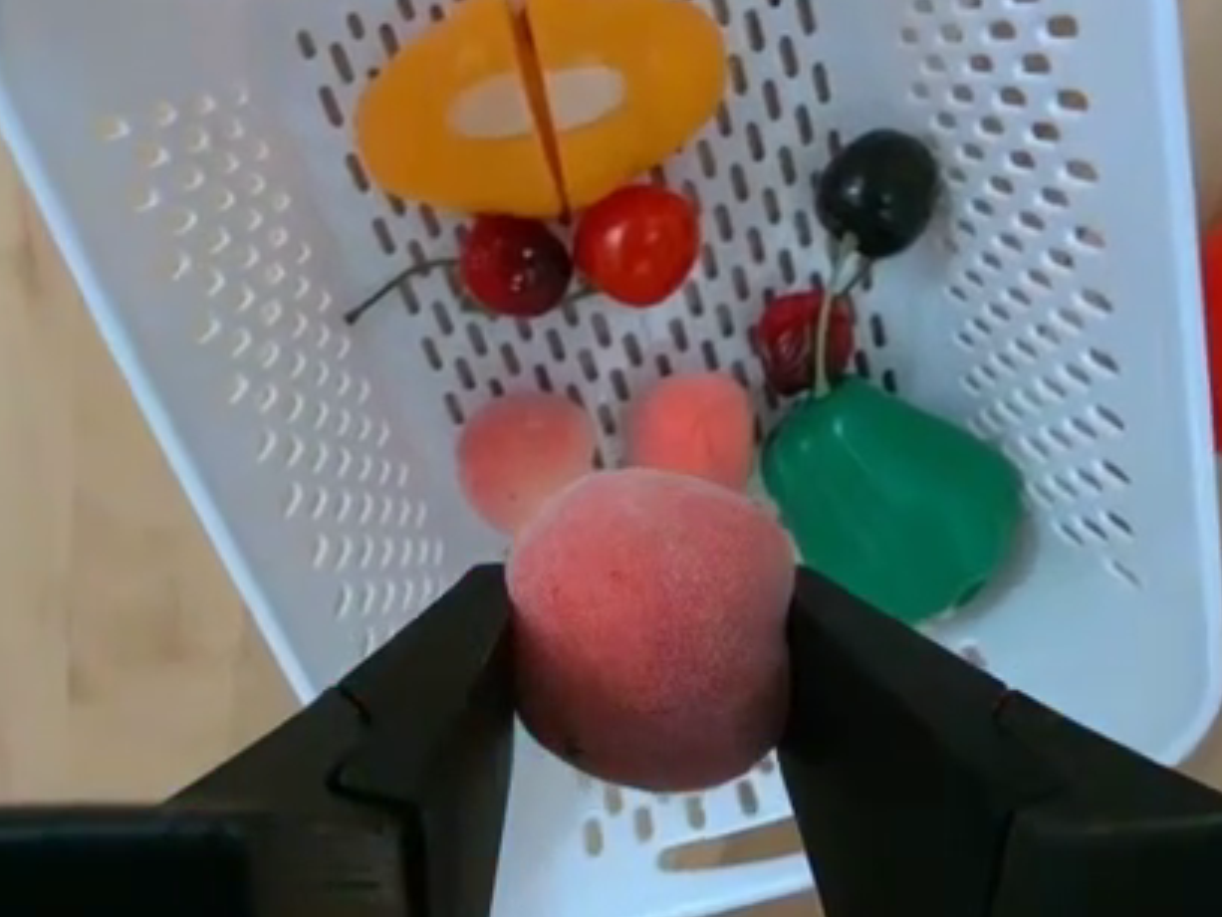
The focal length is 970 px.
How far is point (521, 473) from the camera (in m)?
0.216
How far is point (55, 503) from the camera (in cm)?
23.7
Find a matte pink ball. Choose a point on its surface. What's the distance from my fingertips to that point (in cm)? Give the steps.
Where the fingertips would meet: pixel (658, 617), depth: about 11.0 cm
Matte pink ball: pixel (652, 563), depth: about 9.1 cm
Forward = object depth - fingertip depth = 9.1 - 11.0 = -1.9 cm
Right of the fingertips: about -0.2 cm
Down from the fingertips: about -0.8 cm
Straight-line distance = sqrt(forward^2 + right^2 + down^2) = sqrt((-1.9)^2 + (-0.2)^2 + (-0.8)^2) = 2.1 cm
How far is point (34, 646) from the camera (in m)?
0.252
